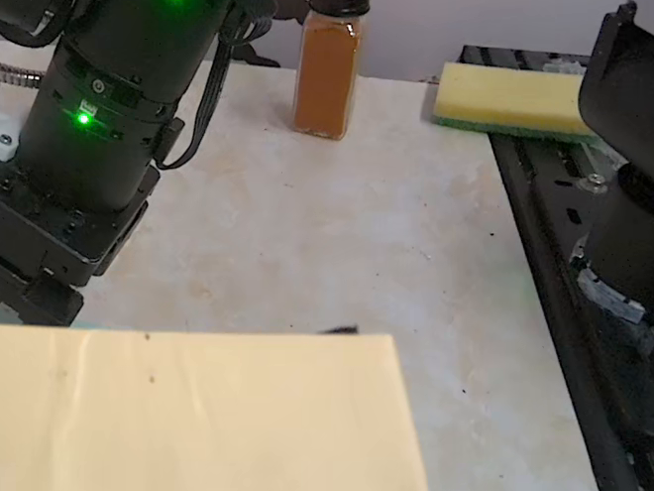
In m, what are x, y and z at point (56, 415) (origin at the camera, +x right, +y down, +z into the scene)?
(-0.034, 0.021, 0.082)

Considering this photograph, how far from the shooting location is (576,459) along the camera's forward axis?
0.365 meters

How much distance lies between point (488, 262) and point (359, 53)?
165mm

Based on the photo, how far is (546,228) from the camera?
19.67 inches

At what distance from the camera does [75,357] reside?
0.086 m

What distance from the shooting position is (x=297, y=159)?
526 mm

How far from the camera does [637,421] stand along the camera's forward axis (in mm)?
377

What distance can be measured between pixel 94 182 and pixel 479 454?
21.8 centimetres

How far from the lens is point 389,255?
17.94 inches

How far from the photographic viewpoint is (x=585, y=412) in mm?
389

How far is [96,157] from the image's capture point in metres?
0.238

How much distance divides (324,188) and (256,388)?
412 millimetres

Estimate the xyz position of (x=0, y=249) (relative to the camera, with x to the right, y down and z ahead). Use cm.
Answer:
(-12.6, 0.3, 23.9)

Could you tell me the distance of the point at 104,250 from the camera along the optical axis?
25.0cm

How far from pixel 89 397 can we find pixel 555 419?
1.085 ft

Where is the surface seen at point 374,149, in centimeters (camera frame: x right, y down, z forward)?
(3.0, -7.2, 55.1)

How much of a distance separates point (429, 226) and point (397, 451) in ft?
1.296
